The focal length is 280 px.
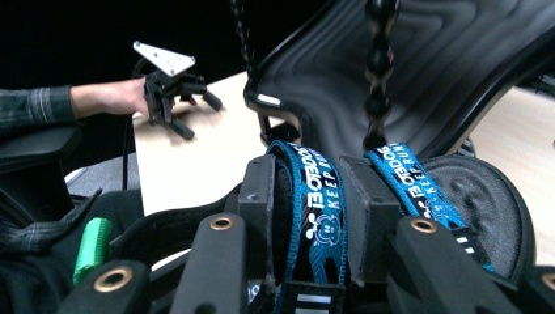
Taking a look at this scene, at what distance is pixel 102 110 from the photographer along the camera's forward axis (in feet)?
1.67

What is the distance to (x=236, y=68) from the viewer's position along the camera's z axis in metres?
1.33

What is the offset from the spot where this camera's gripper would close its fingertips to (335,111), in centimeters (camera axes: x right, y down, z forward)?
(5.2, -5.6, 18.0)

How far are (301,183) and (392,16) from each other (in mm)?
100

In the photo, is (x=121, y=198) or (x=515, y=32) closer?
(x=515, y=32)

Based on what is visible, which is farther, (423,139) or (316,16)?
(316,16)

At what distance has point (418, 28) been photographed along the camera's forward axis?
278 mm

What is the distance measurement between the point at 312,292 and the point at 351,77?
27.0 cm

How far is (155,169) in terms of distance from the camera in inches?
18.13

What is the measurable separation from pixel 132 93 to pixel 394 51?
0.43 m

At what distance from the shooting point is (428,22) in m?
0.28

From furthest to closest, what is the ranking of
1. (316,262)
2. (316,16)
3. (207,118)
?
(207,118)
(316,16)
(316,262)

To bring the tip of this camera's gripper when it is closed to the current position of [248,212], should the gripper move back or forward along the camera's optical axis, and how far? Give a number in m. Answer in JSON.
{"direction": "back", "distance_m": 0.038}

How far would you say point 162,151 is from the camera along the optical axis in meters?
0.49

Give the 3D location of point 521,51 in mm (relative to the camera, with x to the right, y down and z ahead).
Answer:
(178, -77, 204)

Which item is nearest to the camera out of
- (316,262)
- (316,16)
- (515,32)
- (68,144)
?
(316,262)

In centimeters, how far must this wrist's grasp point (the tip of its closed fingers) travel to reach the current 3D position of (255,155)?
33.1

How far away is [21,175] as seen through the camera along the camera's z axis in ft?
1.51

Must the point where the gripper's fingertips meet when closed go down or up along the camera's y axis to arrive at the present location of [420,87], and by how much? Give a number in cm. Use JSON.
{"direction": "up", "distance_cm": 6.9}

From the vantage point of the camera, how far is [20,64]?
1.02 meters

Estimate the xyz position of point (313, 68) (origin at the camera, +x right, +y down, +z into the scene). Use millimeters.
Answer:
(46, -109, 347)

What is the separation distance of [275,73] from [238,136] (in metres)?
0.14

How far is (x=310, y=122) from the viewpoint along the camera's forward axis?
0.30 metres

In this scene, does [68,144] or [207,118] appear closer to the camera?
[68,144]

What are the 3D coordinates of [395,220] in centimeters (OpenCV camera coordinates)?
(3.1, 1.6, 7.3)

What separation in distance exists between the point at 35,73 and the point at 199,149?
1.00m

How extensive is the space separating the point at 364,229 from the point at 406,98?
210 millimetres
